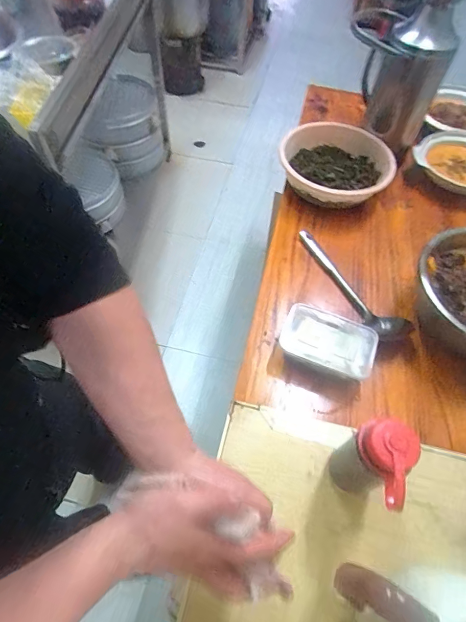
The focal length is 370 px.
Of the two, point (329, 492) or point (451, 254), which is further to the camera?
point (451, 254)

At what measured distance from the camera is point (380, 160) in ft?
3.230

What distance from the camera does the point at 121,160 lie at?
5.451 ft

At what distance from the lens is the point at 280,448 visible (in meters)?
0.560

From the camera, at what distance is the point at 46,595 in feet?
0.924

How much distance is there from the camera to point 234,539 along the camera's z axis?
0.323 metres

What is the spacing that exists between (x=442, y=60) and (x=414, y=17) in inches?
12.02

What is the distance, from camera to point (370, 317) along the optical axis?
2.560 ft

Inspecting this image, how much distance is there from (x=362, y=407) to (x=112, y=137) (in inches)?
60.70

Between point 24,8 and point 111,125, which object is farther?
point 111,125

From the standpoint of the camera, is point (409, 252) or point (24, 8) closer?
point (409, 252)

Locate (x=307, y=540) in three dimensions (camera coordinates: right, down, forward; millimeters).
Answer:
(101, 310, 504)

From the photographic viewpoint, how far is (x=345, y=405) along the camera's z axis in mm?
680

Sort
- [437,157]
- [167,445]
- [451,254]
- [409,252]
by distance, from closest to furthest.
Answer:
[167,445], [451,254], [409,252], [437,157]

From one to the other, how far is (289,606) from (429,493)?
0.247m

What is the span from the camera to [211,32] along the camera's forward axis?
240.0 centimetres

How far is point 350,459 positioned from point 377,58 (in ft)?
3.465

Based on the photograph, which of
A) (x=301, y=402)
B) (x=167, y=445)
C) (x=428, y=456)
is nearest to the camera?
(x=167, y=445)

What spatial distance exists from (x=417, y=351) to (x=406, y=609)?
18.89 inches

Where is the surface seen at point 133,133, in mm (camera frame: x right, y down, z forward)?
(-444, -787, 1660)

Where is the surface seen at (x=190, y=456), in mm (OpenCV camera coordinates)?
(-41, 141, 361)

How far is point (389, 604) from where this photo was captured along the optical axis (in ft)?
1.142

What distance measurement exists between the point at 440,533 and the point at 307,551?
7.40 inches
